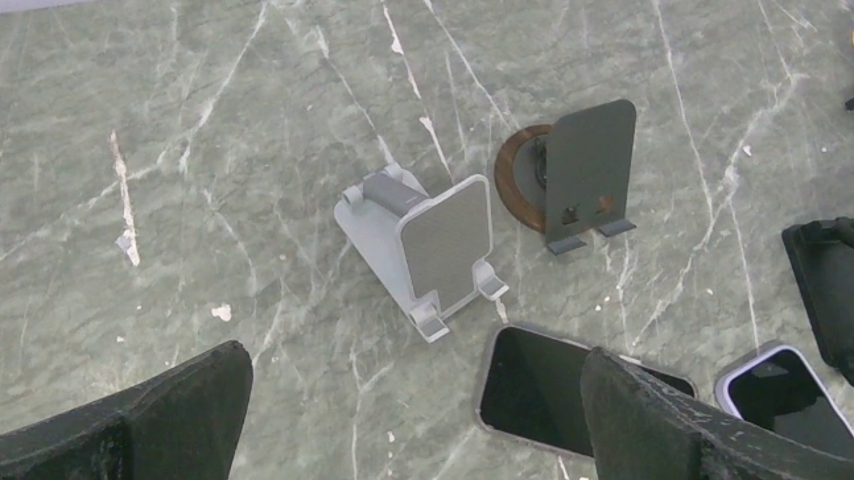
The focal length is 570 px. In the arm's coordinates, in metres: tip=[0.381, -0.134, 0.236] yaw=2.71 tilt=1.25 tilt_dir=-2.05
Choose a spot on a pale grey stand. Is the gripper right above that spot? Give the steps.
Pale grey stand: pixel (420, 236)
Going straight down, the gripper lands at: (372, 439)
Error right in the image ≈ 0.018 m
Error up in the image ≈ 0.103 m
Image right, in the arm's axes = (cos(yaw), sin(yaw)) = (cos(2.71), sin(2.71)) = (-0.908, 0.418)
Image up, in the arm's axes = (-sin(yaw), cos(yaw)) = (-0.418, -0.908)
Move = error right · image right + error up · image up = 0.018 · (-0.908, 0.418) + 0.103 · (-0.418, -0.908) = (-0.059, -0.086) m
New position = tip + move = (0.381, -0.134) + (-0.059, -0.086) = (0.322, -0.220) m
Distance to move = √((-0.059)² + (-0.086)²) = 0.104 m
Lined up (within 0.02 m)? 0.104 ≥ 0.02, so no
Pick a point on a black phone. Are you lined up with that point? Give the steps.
Black phone: pixel (529, 400)
Going straight down, the gripper lands at: (372, 439)
Error right in the image ≈ 0.101 m
Error up in the image ≈ 0.027 m
Image right, in the arm's axes = (cos(yaw), sin(yaw)) = (cos(2.71), sin(2.71)) = (-0.908, 0.418)
Image up, in the arm's axes = (-sin(yaw), cos(yaw)) = (-0.418, -0.908)
Move = error right · image right + error up · image up = 0.101 · (-0.908, 0.418) + 0.027 · (-0.418, -0.908) = (-0.103, 0.018) m
New position = tip + move = (0.381, -0.134) + (-0.103, 0.018) = (0.278, -0.116) m
Distance to move = √((-0.103)² + 0.018²) = 0.105 m
Lined up (within 0.02 m)? 0.105 ≥ 0.02, so no
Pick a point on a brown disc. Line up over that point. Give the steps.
Brown disc: pixel (529, 215)
Going straight down, the gripper lands at: (372, 439)
Error right in the image ≈ 0.107 m
Error up in the image ≈ 0.163 m
Image right, in the arm's axes = (cos(yaw), sin(yaw)) = (cos(2.71), sin(2.71)) = (-0.908, 0.418)
Image up, in the arm's axes = (-sin(yaw), cos(yaw)) = (-0.418, -0.908)
Move = error right · image right + error up · image up = 0.107 · (-0.908, 0.418) + 0.163 · (-0.418, -0.908) = (-0.165, -0.103) m
New position = tip + move = (0.381, -0.134) + (-0.165, -0.103) = (0.216, -0.237) m
Distance to move = √((-0.165)² + (-0.103)²) = 0.195 m
Lined up before the move (within 0.02 m)? 0.195 ≥ 0.02, so no
